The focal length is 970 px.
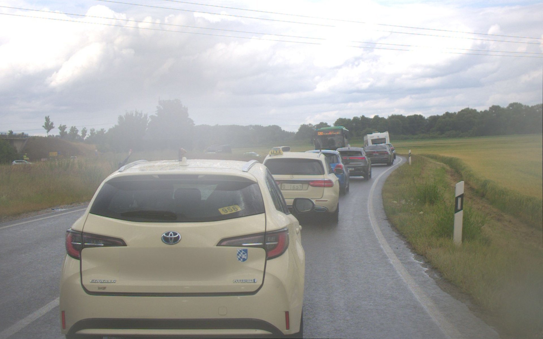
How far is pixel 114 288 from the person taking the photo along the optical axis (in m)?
6.20

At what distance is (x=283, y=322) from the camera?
626 centimetres

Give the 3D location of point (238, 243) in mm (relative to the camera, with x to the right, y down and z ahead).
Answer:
(-200, 490, 6213)

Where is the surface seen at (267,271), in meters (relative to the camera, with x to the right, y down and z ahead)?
(-0.02, 0.68, 6.25)

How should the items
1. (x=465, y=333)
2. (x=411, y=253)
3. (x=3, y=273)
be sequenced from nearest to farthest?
(x=465, y=333), (x=3, y=273), (x=411, y=253)

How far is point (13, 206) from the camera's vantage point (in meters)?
25.8

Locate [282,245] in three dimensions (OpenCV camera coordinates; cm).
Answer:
(8, 52, 636)

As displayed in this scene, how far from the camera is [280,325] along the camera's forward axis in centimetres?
625

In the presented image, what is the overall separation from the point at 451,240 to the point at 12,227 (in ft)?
28.9

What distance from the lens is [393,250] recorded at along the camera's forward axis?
1491 centimetres

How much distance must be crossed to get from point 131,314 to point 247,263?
0.80 meters

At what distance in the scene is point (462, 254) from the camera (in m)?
13.1

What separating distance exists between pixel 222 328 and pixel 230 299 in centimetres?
18

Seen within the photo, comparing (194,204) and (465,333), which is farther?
(465,333)

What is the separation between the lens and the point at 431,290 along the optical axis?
1074 centimetres

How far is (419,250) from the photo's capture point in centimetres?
1473

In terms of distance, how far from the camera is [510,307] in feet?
30.1

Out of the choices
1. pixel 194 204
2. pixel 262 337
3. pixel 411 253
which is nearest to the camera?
pixel 262 337

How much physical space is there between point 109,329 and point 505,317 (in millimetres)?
4114

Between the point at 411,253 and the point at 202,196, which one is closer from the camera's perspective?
the point at 202,196

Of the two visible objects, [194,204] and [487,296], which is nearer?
[194,204]

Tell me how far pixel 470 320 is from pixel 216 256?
137 inches

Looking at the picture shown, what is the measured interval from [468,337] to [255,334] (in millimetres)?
2545
